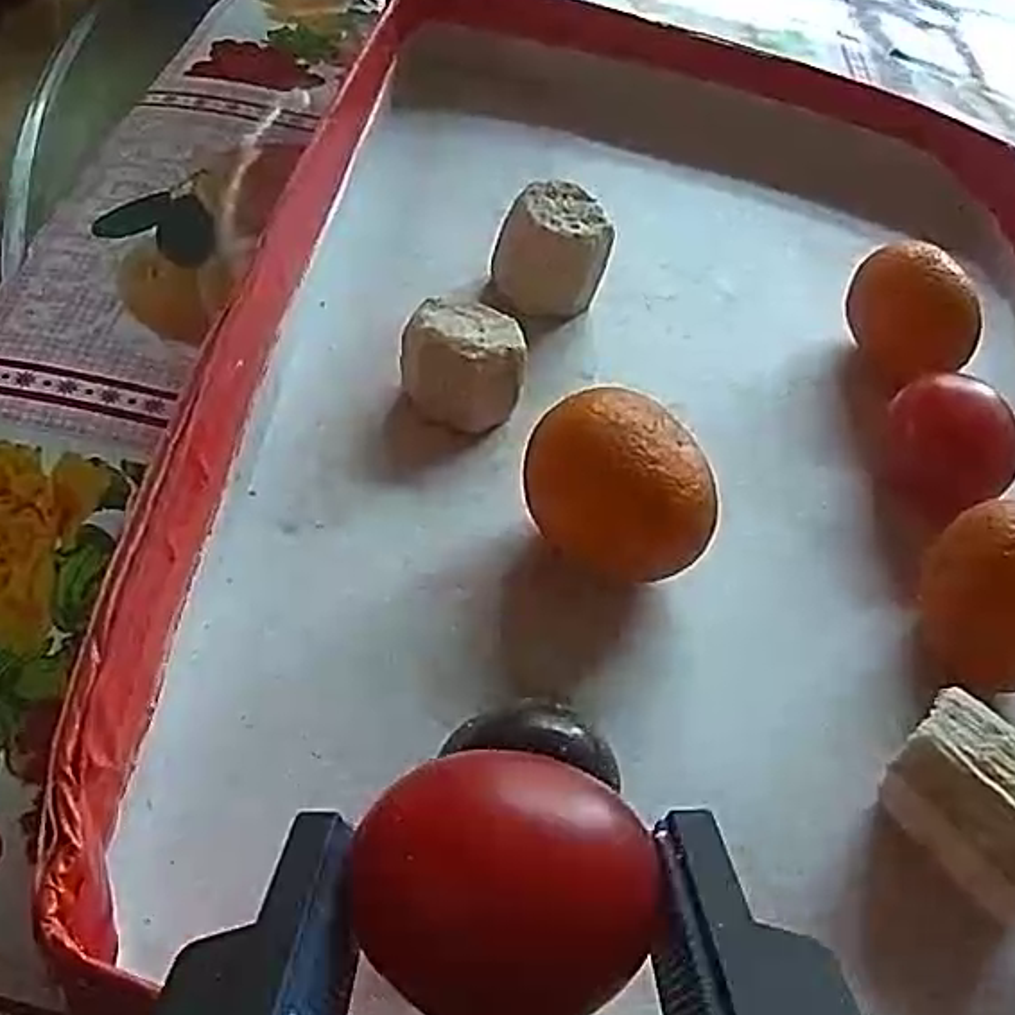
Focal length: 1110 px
Question: Thinking about the red tomato at pixel x=499, y=883, would the red-rimmed tray at pixel x=330, y=583 need to go farther away from the camera or closer to the camera to end up in the same spot?
Answer: Closer

Question: Compared with the red-rimmed tray at pixel x=330, y=583, is the red tomato at pixel x=499, y=883 on the right or the left in the picture?
Answer: Right

Question: Determine whether the red tomato at pixel x=499, y=883 is down or up from the red-rimmed tray at pixel x=330, y=583 in the image.
Answer: Down

Question: Based on the image, is the red tomato at pixel x=499, y=883 more than 1 centimeter across? Reply YES or NO.
Answer: YES

